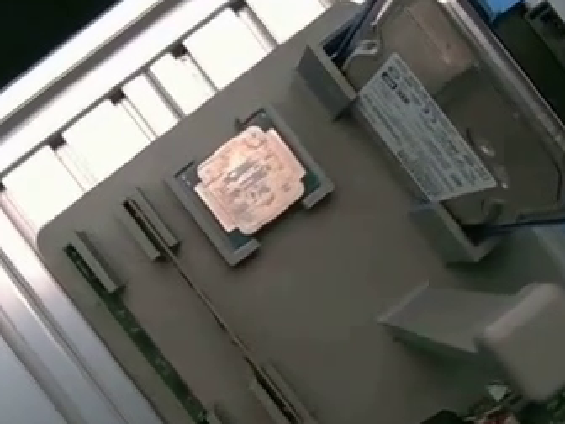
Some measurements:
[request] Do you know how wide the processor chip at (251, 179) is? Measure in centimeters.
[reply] about 4.9 centimetres
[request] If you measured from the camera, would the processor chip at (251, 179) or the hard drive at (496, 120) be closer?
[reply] the hard drive
